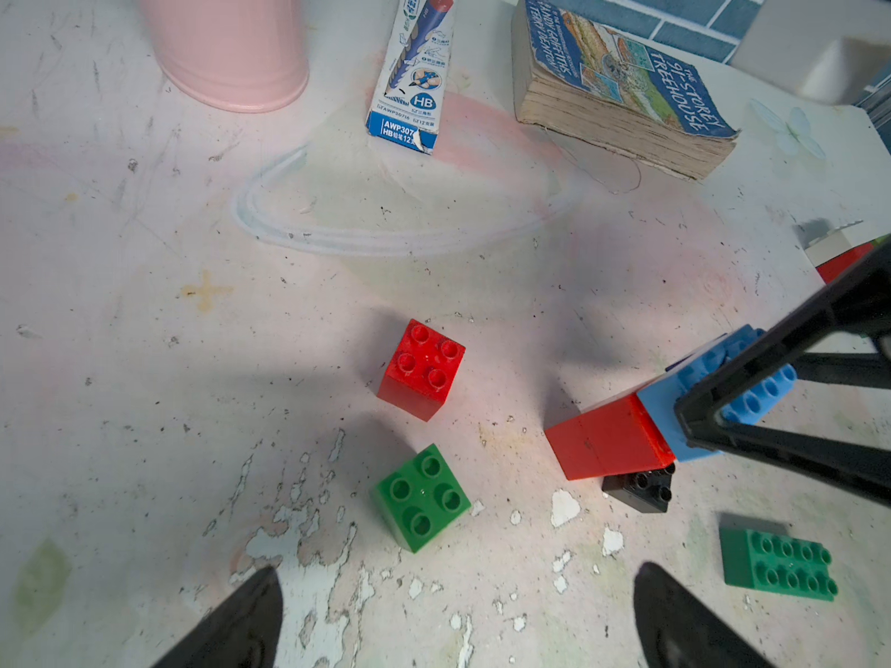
### Is the green square brick at <419, 495> farther than 9.3 cm from the gripper's fingertips by straight-line distance?
no

### Is my hand over to the right of the red square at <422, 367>?
yes

### Which side of the image should the blue brick at <671, 386> move toward to become horizontally centred?
left

### Looking at the picture, is the blue brick at <671, 386> down or up from the green square brick at <419, 495>? Just say which.
up

### The green square brick at <419, 495> doesn't move. Which direction in the frame, up or down, does the red square have to travel to reach it?
down

